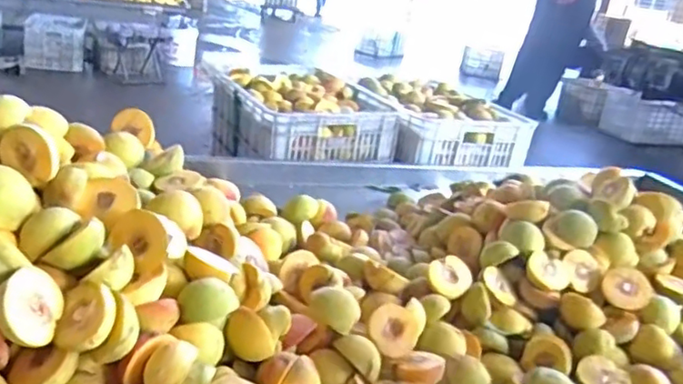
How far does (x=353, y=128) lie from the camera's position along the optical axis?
1433mm

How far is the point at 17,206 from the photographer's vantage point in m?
0.554

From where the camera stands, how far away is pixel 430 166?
4.954 feet

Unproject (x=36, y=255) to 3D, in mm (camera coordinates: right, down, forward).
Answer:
(-276, 58, 542)

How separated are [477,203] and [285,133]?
19.05 inches

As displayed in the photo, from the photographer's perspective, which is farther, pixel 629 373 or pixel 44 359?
pixel 629 373

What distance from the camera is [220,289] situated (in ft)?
2.021

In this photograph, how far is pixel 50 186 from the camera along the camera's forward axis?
0.620 metres

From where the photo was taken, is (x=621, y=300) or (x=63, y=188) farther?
(x=621, y=300)

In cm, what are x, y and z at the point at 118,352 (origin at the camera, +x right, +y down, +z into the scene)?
(-19.3, 13.9, 52.6)

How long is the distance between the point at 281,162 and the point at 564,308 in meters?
0.669

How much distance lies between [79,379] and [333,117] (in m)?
0.958

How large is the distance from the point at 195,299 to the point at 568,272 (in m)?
0.566

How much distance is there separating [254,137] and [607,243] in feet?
2.544

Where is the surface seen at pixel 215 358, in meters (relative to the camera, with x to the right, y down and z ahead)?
(-0.124, 0.162, 0.601)

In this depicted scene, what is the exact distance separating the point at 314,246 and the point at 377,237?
150 mm

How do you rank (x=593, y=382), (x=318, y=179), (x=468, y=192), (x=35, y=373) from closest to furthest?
(x=35, y=373) < (x=593, y=382) < (x=468, y=192) < (x=318, y=179)

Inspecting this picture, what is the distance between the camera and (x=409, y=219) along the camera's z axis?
46.91 inches

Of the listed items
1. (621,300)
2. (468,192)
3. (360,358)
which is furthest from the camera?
(468,192)

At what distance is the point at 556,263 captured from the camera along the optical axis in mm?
913

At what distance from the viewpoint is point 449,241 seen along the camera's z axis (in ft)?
3.383

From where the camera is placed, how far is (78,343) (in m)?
0.503
